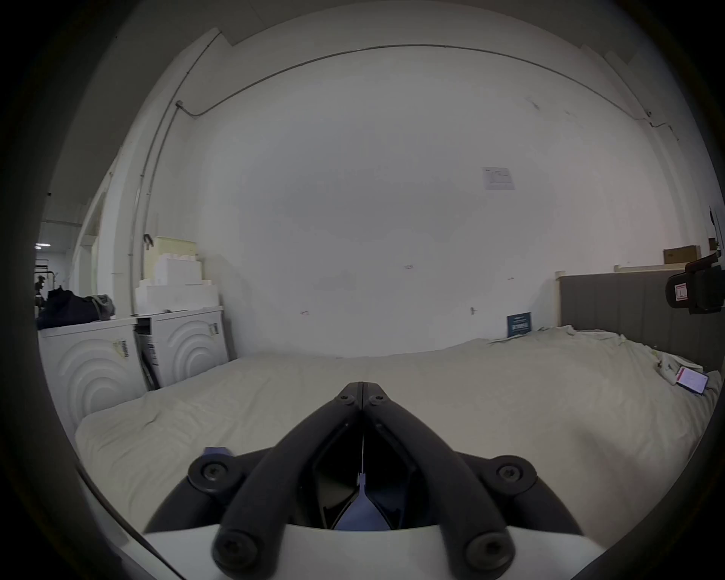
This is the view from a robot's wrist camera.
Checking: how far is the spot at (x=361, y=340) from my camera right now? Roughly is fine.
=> Approximately 122 centimetres.
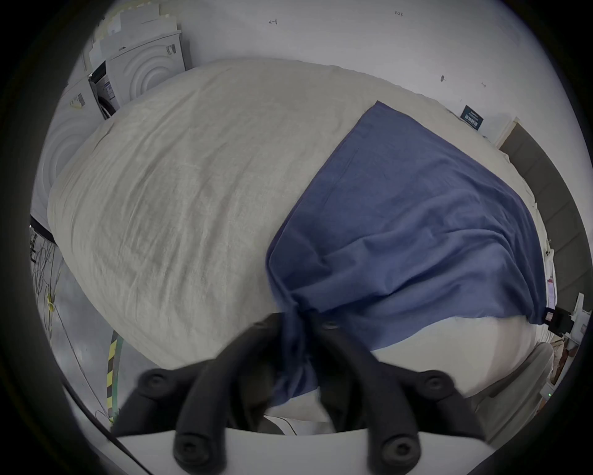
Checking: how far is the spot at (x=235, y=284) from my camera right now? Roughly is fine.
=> Approximately 12 centimetres.
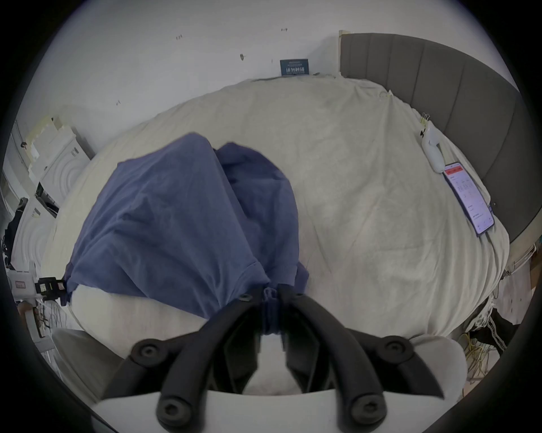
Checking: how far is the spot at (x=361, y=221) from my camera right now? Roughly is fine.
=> Approximately 17 centimetres.
